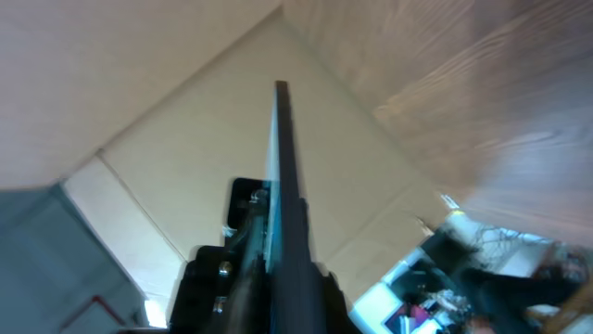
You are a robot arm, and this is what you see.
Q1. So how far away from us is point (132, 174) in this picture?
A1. 81.7 centimetres

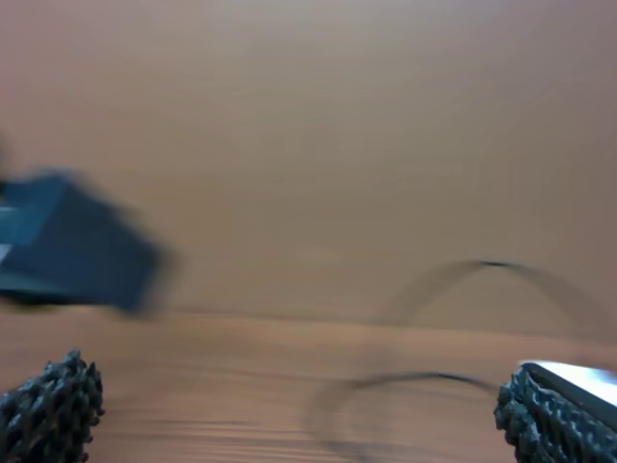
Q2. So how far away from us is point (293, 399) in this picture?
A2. 48.7 centimetres

